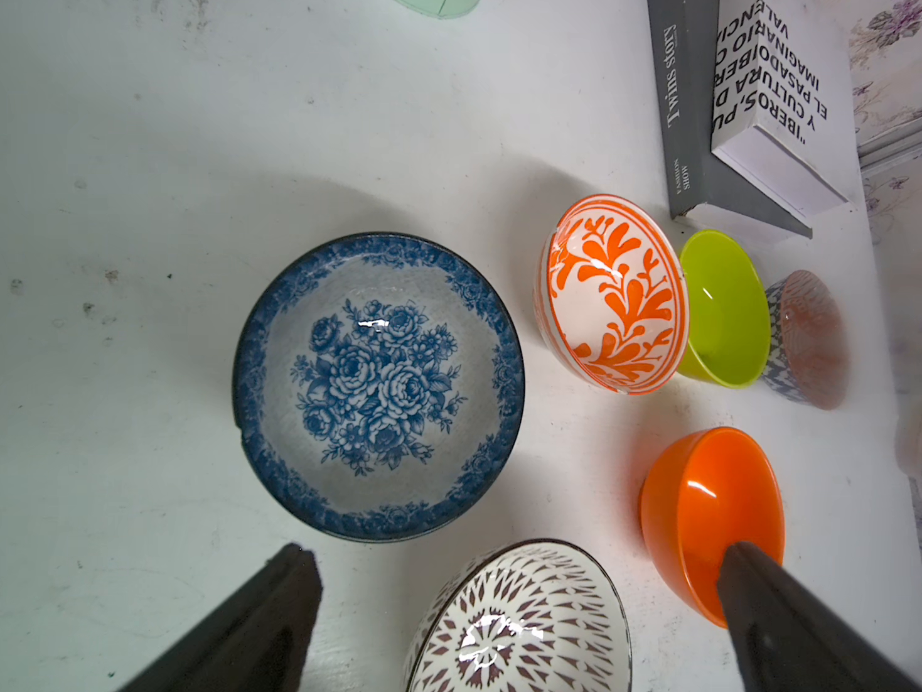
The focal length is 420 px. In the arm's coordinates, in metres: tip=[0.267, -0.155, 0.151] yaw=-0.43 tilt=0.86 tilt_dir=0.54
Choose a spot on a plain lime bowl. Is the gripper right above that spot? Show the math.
Plain lime bowl: pixel (728, 304)
Spot straight below the gripper: (385, 493)
Offset right in the image ~ 0.277 m
Offset up in the image ~ 0.117 m
Image right, in the arm's axes = (cos(yaw), sin(yaw)) = (cos(-0.43), sin(-0.43)) = (0.909, -0.417)
Image up, in the arm's axes = (-sin(yaw), cos(yaw)) = (0.417, 0.909)
Move = offset right * image right + offset up * image up = 0.277 * (0.909, -0.417) + 0.117 * (0.417, 0.909) = (0.301, -0.009) m
New position = tip + move = (0.267, -0.155) + (0.301, -0.009) = (0.568, -0.164) m
Length of the move = sqrt(0.301**2 + (-0.009)**2) = 0.301 m
Lined up (within 0.02 m)? 0.301 >= 0.02, so no
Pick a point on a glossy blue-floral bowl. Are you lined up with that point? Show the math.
Glossy blue-floral bowl: pixel (376, 367)
Spot straight below the gripper: (385, 493)
Offset right in the image ~ -0.002 m
Offset up in the image ~ 0.054 m
Image right, in the arm's axes = (cos(yaw), sin(yaw)) = (cos(-0.43), sin(-0.43)) = (0.909, -0.417)
Image up, in the arm's axes = (-sin(yaw), cos(yaw)) = (0.417, 0.909)
Move = offset right * image right + offset up * image up = -0.002 * (0.909, -0.417) + 0.054 * (0.417, 0.909) = (0.021, 0.050) m
New position = tip + move = (0.267, -0.155) + (0.021, 0.050) = (0.288, -0.105) m
Length of the move = sqrt(0.021**2 + 0.050**2) = 0.054 m
Lined up (within 0.02 m)? 0.054 >= 0.02, so no
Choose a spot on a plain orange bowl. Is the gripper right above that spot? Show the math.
Plain orange bowl: pixel (712, 495)
Spot straight below the gripper: (385, 493)
Offset right in the image ~ 0.241 m
Offset up in the image ~ -0.022 m
Image right, in the arm's axes = (cos(yaw), sin(yaw)) = (cos(-0.43), sin(-0.43)) = (0.909, -0.417)
Image up, in the arm's axes = (-sin(yaw), cos(yaw)) = (0.417, 0.909)
Move = offset right * image right + offset up * image up = 0.241 * (0.909, -0.417) + (-0.022) * (0.417, 0.909) = (0.210, -0.120) m
New position = tip + move = (0.267, -0.155) + (0.210, -0.120) = (0.477, -0.275) m
Length of the move = sqrt(0.210**2 + (-0.120)**2) = 0.242 m
Lined up (within 0.02 m)? 0.242 >= 0.02, so no
